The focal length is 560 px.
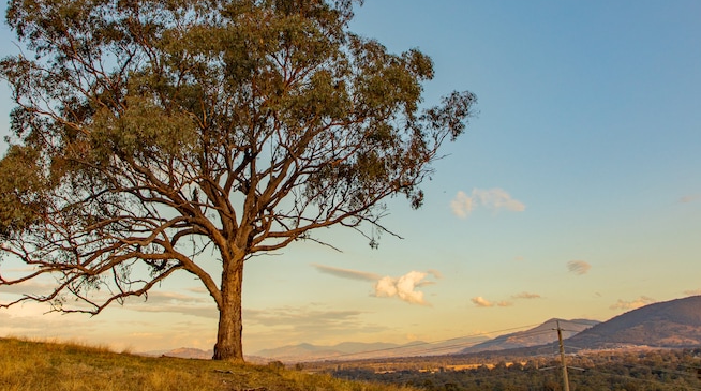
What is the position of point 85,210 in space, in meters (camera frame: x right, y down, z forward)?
(-8.62, 0.48, 17.79)

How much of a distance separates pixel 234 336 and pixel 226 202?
454 cm

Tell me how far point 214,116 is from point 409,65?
23.8ft

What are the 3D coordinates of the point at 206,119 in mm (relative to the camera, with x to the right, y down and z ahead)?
(-4778, -2508, 18374)

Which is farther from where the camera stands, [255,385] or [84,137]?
[84,137]

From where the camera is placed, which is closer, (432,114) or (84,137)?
(84,137)

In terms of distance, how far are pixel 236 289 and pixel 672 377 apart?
59.9 metres

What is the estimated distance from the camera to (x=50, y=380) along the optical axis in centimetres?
955

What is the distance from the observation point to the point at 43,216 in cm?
1574

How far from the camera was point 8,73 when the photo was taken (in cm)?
1929

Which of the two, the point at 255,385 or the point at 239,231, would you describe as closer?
the point at 255,385

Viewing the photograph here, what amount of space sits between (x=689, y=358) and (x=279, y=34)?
81.4m

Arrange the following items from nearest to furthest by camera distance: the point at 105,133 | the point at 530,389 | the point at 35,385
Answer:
1. the point at 35,385
2. the point at 105,133
3. the point at 530,389

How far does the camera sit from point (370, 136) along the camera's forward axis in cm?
2040

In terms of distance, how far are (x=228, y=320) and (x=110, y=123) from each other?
7.27 metres

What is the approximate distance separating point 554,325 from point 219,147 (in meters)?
25.0

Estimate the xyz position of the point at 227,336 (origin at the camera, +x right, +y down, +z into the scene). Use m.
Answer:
(-4.07, 4.66, 18.18)

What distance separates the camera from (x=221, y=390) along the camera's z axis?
37.1ft

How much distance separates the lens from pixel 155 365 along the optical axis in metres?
14.4

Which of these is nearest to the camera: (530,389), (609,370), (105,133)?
(105,133)

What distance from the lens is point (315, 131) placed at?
63.8 ft

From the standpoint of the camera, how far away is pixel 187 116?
54.6 ft

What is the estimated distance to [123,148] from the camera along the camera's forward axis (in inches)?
618
